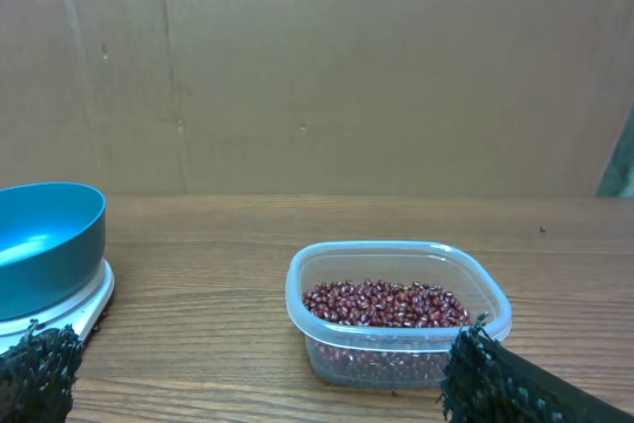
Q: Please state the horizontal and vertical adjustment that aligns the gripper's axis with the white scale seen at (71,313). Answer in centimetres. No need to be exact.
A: left by 18, then down by 16
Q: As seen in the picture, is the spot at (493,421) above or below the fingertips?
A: below
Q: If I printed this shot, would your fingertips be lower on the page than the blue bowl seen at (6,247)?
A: yes
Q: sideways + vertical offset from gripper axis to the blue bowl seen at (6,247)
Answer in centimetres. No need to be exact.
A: left by 28, then down by 13
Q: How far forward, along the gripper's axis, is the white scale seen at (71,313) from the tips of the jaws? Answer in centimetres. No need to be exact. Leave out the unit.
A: 20
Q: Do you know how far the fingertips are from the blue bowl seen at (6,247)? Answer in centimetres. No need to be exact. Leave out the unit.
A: 41
